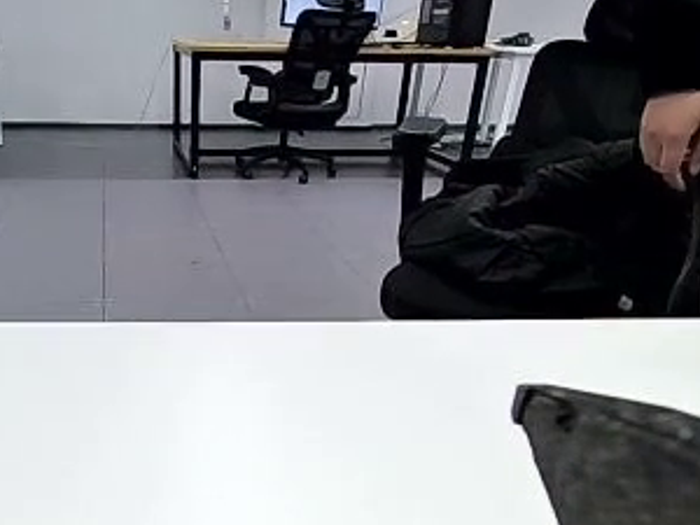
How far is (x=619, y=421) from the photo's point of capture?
0.09 m

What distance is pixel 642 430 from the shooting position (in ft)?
0.27

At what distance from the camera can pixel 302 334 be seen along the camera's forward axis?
415 mm

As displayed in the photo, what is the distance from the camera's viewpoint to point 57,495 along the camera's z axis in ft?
0.85

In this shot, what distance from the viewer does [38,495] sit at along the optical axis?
25.8 centimetres

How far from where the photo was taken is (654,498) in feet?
0.26

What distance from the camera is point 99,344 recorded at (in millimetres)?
376
